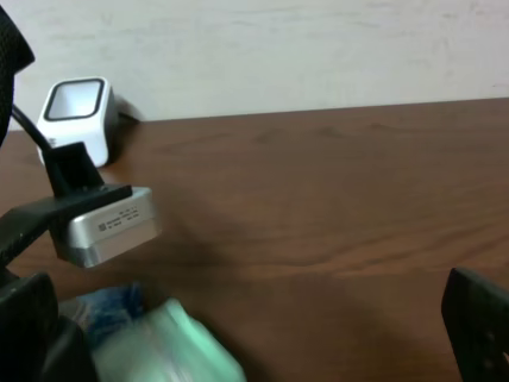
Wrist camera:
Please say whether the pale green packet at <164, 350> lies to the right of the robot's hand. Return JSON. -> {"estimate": false}
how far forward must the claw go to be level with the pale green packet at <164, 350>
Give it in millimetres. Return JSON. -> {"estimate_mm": 100}
